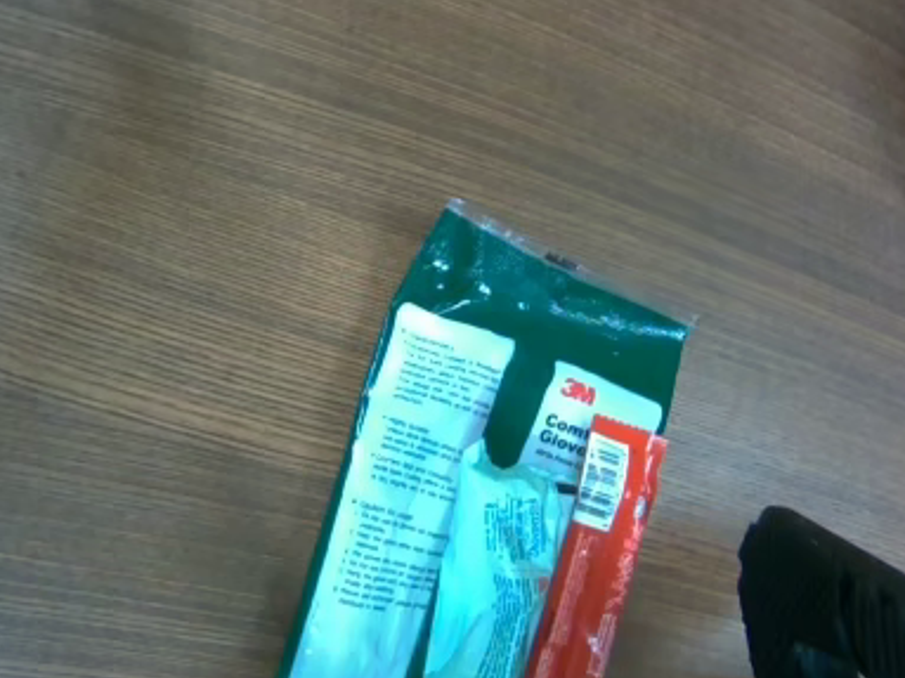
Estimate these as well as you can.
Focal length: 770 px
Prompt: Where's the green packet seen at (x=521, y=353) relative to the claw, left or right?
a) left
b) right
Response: b

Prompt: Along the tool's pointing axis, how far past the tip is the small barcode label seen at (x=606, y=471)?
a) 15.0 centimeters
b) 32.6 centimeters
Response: a

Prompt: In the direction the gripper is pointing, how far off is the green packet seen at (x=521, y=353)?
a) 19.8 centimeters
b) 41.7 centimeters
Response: a

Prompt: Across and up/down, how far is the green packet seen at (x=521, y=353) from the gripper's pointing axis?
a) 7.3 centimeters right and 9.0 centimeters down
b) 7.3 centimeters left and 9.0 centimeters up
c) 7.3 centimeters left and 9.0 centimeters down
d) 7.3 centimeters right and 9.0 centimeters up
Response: a

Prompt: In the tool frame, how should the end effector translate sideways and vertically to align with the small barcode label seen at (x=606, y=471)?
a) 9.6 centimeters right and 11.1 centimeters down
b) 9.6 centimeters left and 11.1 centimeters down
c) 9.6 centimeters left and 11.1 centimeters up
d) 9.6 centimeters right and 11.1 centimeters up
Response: a

